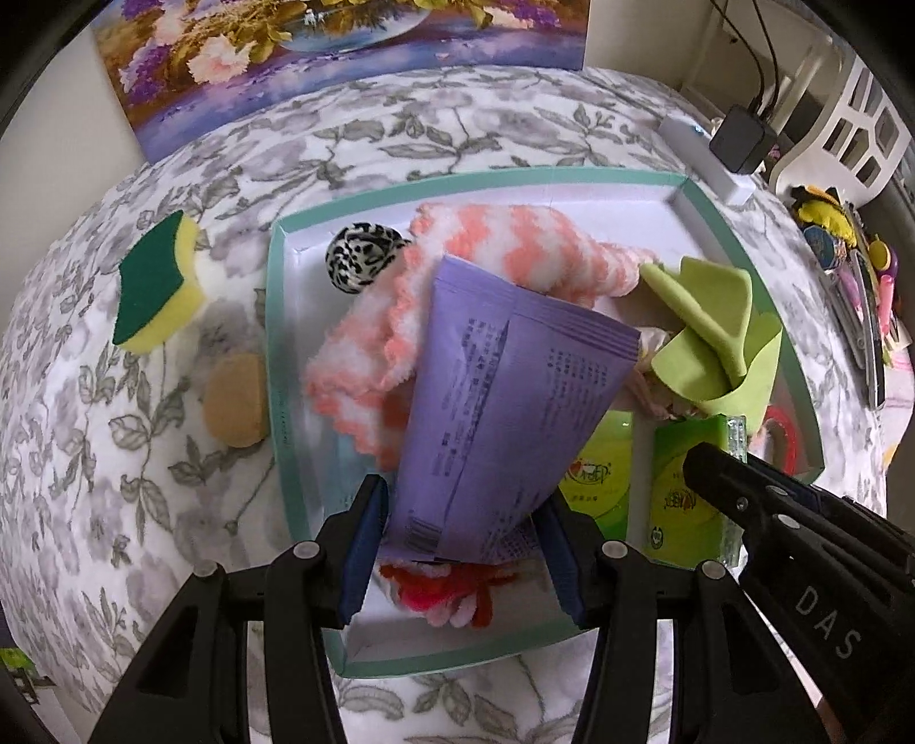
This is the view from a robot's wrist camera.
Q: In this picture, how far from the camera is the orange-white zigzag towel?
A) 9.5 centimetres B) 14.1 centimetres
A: A
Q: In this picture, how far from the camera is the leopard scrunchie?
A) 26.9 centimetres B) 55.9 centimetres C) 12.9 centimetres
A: C
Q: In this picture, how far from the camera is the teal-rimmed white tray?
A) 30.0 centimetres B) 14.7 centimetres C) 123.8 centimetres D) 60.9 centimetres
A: B
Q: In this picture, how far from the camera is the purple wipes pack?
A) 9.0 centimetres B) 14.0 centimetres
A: A
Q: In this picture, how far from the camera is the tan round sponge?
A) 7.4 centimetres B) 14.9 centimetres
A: B
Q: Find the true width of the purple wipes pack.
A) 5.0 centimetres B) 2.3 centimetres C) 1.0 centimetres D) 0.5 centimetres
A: A
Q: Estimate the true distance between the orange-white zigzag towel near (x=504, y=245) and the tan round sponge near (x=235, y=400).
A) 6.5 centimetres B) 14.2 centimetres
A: B
